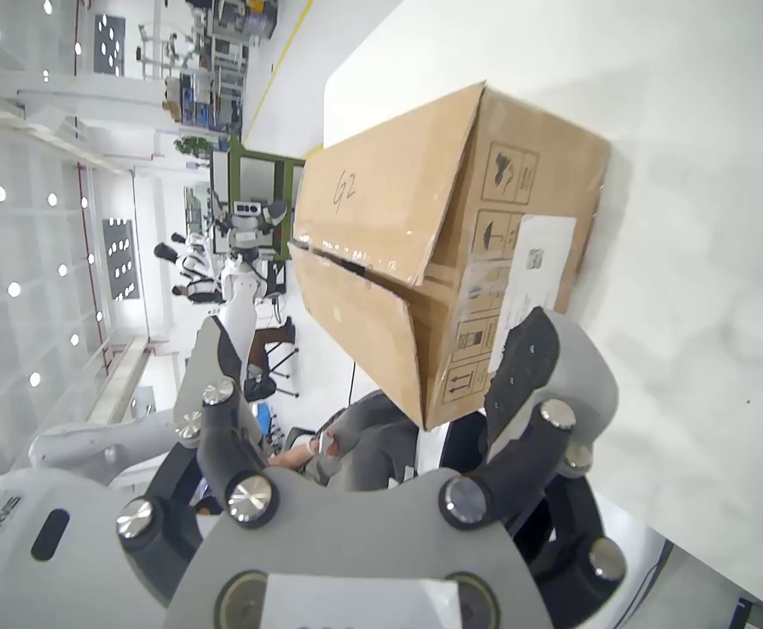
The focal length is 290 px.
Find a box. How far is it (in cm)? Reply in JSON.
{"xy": [449, 219], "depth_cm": 18.5}
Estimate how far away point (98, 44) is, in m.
3.853
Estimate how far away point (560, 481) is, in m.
0.072
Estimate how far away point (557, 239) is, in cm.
22.4
